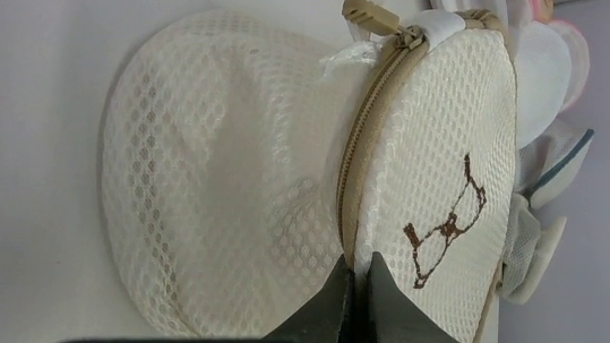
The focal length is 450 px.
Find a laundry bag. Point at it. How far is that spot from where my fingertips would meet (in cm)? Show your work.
Where the fingertips would meet: at (357, 262), depth ≈ 14.9 cm
Laundry bag: at (269, 153), depth ≈ 18.0 cm
Forward = object depth − fingertip depth = 18.0 − 14.9 = 3.1 cm
Right of the fingertips ≈ -3.6 cm
Down from the fingertips ≈ -4.0 cm
Distance = √(forward² + right² + down²) = √(3.1² + (-3.6)² + (-4.0)²) = 6.2 cm
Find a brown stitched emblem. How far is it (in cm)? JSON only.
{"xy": [453, 226], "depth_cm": 18.0}
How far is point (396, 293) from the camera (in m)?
0.10
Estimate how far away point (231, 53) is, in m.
0.19
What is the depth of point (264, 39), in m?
0.22
